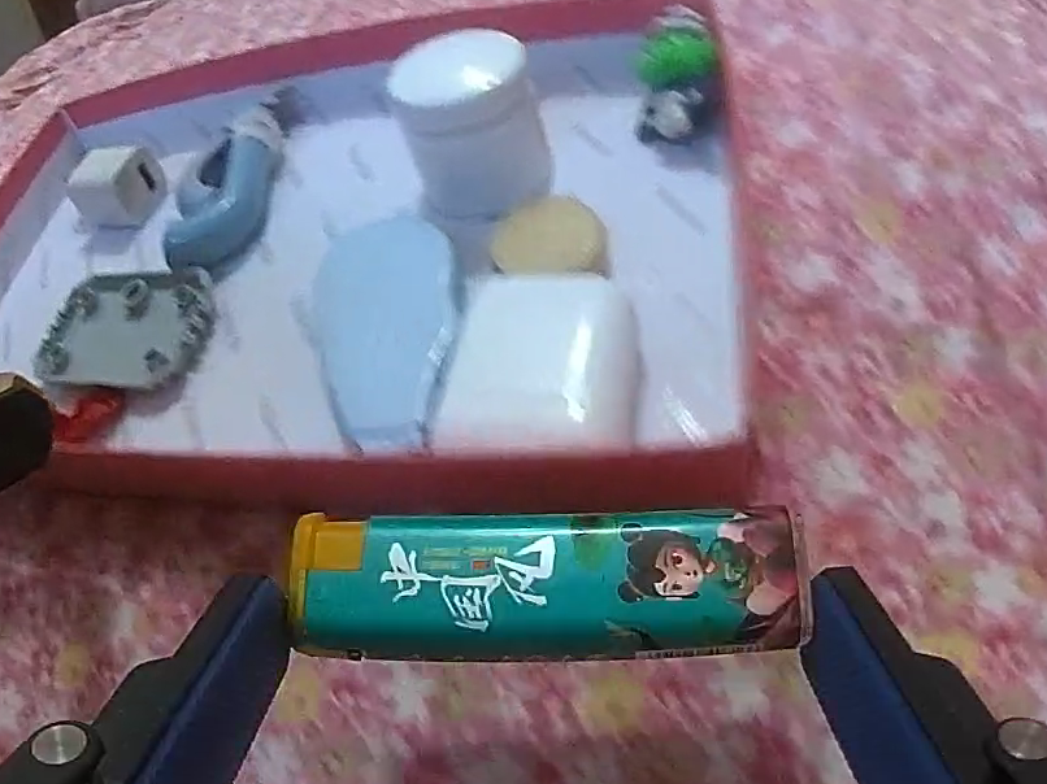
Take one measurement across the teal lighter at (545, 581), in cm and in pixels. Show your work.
Physical size ≈ 2.1 cm
Edges: (545, 515), (547, 657)
Size in the image = √((547 - 545)² + (657 - 515)²) = 142 px
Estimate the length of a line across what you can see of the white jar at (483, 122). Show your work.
Physical size ≈ 3.8 cm
Edges: (407, 142), (538, 109)
Size in the image = √((538 - 407)² + (142 - 109)²) = 135 px
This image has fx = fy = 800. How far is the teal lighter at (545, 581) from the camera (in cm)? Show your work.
Depth = focal length × physical size / size in the image = 800 × 2.1 / 142 = 11.8 cm
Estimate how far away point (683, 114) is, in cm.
22.7
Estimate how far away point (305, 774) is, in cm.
15.0
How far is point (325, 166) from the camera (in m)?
0.27
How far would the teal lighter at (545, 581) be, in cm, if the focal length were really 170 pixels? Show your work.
Depth = focal length × physical size / size in the image = 170 × 2.1 / 142 = 2.5 cm
